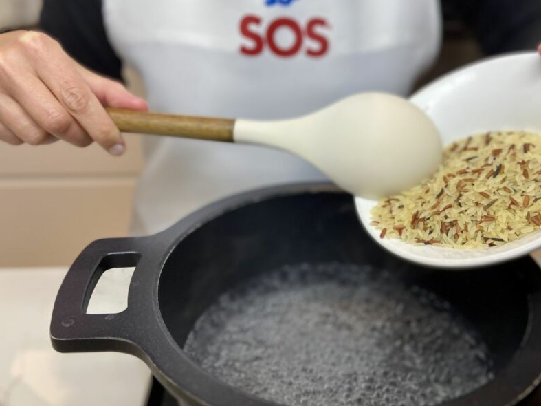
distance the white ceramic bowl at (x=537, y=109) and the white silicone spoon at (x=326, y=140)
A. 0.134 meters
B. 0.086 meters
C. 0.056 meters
A. 0.134 meters
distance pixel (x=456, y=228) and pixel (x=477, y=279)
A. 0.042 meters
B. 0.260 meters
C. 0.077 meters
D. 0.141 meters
C. 0.077 meters
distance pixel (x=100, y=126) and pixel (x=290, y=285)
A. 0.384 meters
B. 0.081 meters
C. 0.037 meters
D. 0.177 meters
D. 0.177 meters
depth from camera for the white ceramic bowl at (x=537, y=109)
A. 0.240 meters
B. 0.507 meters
B. 0.507 meters
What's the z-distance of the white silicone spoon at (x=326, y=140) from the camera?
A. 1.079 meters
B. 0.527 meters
B. 0.527 meters
